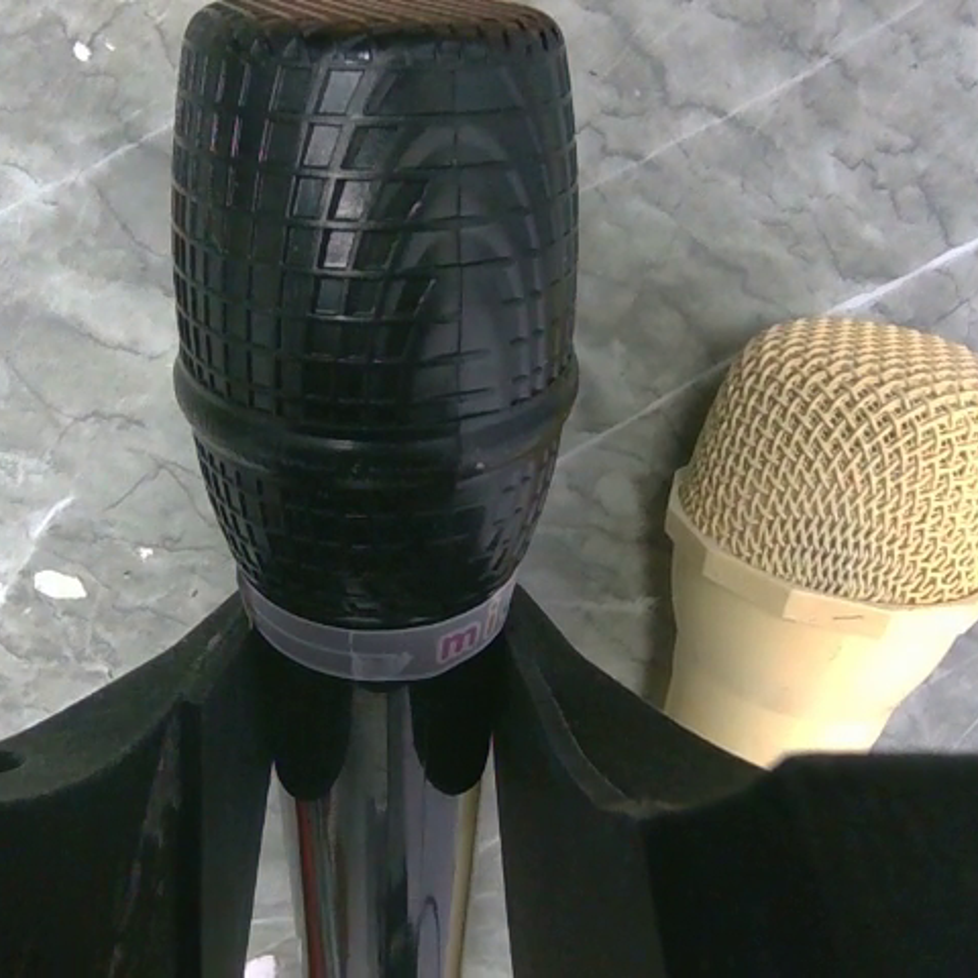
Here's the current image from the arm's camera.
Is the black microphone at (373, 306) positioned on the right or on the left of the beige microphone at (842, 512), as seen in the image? Left
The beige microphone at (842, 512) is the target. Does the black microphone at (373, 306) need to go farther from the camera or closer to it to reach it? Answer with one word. Farther
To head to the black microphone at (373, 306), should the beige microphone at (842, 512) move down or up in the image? Up
